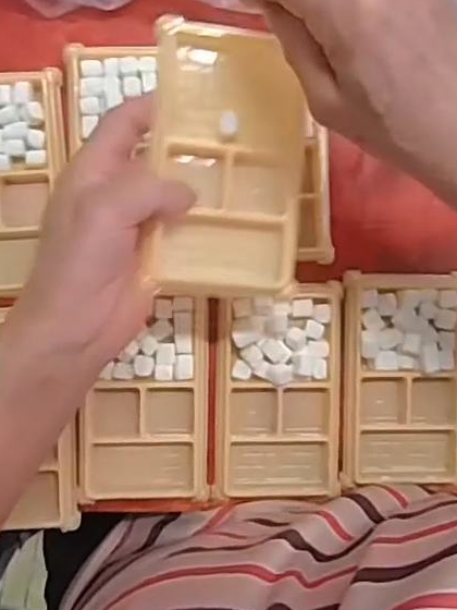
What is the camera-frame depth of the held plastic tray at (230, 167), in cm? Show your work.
Opposite edges: (235, 28), (218, 297)
Physical span across the view ≈ 13.9 cm
Span in pixels = √((235 - 218)² + (297 - 28)²) = 270 px
Focal length ≈ 670 px
Depth = focal length × physical span / span in pixels = 670 × 13.9 / 270 = 34.5 cm
